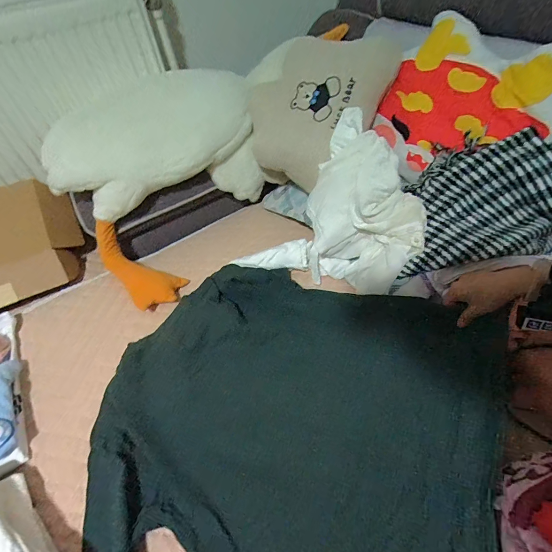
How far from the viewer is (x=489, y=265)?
0.518 metres

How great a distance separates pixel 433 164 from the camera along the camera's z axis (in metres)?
0.624

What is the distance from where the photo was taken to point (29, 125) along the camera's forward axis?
82.3cm

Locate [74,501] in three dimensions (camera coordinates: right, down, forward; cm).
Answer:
(-29.8, 33.4, 47.7)

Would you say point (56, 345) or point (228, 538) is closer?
point (228, 538)

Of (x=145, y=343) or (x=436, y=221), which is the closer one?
(x=436, y=221)

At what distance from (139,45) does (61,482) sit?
3.239 ft

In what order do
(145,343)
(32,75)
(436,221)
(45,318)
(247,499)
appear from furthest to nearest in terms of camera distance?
1. (32,75)
2. (45,318)
3. (145,343)
4. (436,221)
5. (247,499)

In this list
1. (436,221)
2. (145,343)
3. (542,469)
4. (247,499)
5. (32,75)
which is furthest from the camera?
(32,75)

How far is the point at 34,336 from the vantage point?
0.682m

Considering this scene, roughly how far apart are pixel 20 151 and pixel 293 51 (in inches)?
29.41

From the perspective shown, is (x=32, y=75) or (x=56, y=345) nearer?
(x=56, y=345)

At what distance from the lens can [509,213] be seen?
546 millimetres

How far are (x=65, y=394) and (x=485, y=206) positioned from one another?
0.824 m

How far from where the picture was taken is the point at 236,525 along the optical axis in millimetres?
426

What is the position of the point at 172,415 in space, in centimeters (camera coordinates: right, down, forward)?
(-17.6, 23.7, 54.8)

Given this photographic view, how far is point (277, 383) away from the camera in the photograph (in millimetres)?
592

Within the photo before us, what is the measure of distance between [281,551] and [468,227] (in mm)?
556

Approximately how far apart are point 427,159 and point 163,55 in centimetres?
81.1

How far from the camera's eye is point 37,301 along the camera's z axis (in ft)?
2.417

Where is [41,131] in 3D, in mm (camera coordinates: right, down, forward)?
(-616, -379, 845)

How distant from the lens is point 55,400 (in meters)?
0.583

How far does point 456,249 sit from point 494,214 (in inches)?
4.16
